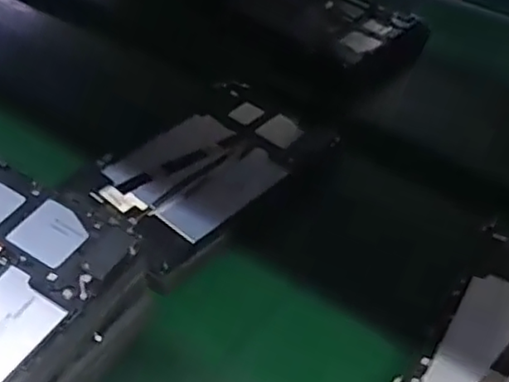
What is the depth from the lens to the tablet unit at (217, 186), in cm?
63.1
